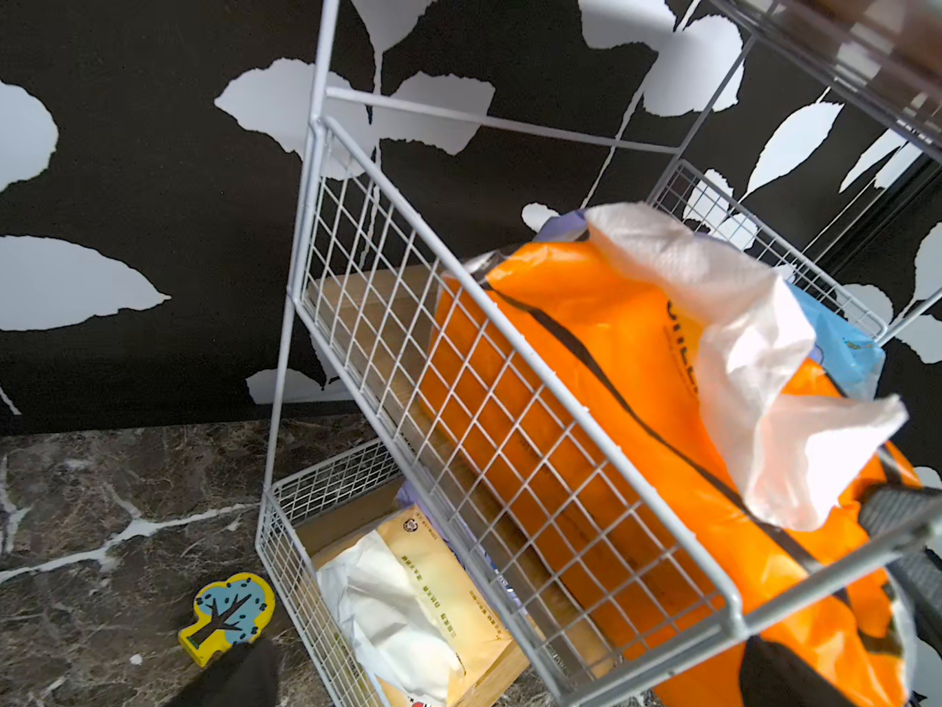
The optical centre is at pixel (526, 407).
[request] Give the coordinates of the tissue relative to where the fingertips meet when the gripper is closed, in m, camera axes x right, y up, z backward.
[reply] 0.060, 0.057, -0.027
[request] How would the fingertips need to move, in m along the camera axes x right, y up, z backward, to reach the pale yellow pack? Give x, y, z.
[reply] -0.041, -0.082, -0.243
